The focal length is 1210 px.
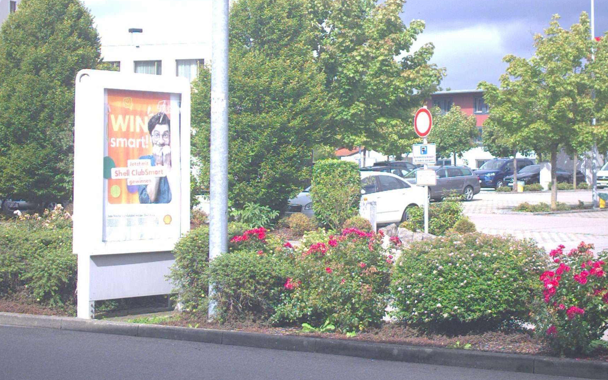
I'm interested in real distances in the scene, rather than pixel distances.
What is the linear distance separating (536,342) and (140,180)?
200 inches

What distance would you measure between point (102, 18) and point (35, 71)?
8.68 feet

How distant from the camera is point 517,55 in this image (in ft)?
134

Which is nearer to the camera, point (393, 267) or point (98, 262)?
point (393, 267)

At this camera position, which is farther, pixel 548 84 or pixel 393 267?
pixel 548 84

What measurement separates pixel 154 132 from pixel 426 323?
445 cm

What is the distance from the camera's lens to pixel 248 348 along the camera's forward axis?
10772 millimetres

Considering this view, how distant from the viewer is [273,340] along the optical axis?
1061 centimetres

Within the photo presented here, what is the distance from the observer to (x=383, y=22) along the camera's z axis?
3263 cm

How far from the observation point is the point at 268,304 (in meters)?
11.8

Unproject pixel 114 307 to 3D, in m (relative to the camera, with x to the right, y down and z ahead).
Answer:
(-2.21, 1.36, 14.10)

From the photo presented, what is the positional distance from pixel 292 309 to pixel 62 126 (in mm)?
21631

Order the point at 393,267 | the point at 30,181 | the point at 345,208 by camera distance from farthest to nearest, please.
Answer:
the point at 30,181 > the point at 345,208 > the point at 393,267

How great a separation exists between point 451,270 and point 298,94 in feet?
54.1

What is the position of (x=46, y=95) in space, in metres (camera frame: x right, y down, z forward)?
(-6.85, -2.52, 32.22)

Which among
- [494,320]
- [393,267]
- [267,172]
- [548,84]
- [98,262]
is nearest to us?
[494,320]

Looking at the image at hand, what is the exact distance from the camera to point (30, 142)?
107 ft

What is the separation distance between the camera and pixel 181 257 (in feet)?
45.5

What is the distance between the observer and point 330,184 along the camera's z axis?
25.9 m

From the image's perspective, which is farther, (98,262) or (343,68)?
(343,68)

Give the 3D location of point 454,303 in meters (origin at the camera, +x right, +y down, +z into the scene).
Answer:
(1.27, 0.96, 10.21)

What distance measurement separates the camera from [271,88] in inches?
1034

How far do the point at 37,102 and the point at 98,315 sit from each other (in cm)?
1996
